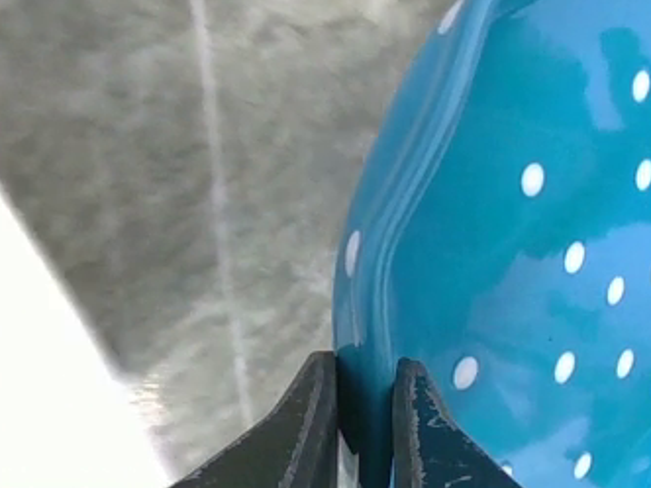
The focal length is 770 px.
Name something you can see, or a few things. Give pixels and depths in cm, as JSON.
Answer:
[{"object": "teal dotted plate", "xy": [626, 240], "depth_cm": 20.1}]

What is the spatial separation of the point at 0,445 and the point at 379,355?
19.7cm

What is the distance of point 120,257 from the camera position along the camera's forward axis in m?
0.299

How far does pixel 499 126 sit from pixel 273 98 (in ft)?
0.491

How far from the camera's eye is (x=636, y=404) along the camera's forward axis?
218mm

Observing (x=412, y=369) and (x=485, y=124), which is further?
(x=485, y=124)

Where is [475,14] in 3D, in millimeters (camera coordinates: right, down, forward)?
(26, -40, 134)

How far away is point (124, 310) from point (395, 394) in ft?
0.655

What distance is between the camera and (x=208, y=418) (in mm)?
315

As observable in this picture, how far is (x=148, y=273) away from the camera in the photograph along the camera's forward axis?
0.302m

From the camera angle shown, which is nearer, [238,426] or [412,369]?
[412,369]

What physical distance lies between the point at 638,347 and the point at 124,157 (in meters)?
0.193

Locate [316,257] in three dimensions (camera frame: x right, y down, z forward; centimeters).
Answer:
(-0.3, 0.6, 31.7)

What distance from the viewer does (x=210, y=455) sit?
0.317m

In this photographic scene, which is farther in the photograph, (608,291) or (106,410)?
(106,410)

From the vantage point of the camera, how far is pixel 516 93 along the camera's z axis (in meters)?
0.171

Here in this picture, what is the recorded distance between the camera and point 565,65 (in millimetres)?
176

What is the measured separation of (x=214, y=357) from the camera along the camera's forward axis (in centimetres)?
31.2
